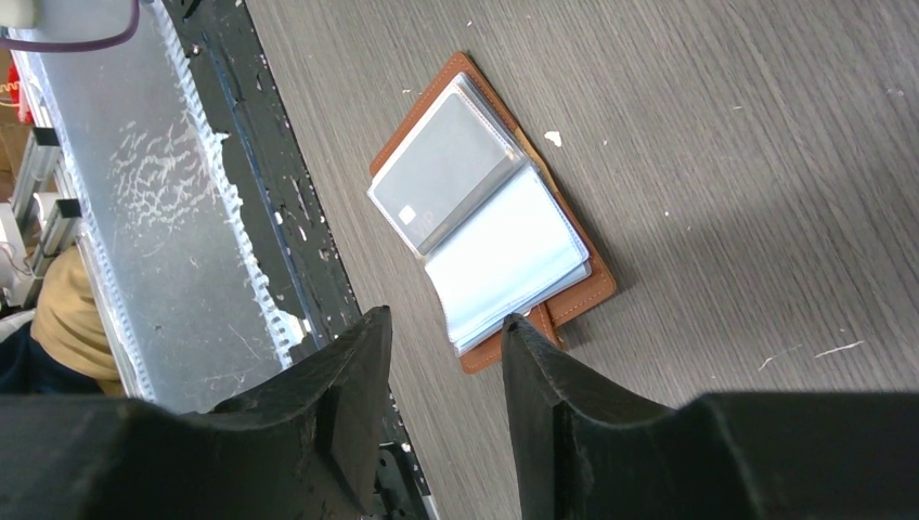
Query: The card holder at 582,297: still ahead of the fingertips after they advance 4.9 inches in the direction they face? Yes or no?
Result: No
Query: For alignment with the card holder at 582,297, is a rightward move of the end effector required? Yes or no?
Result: Yes
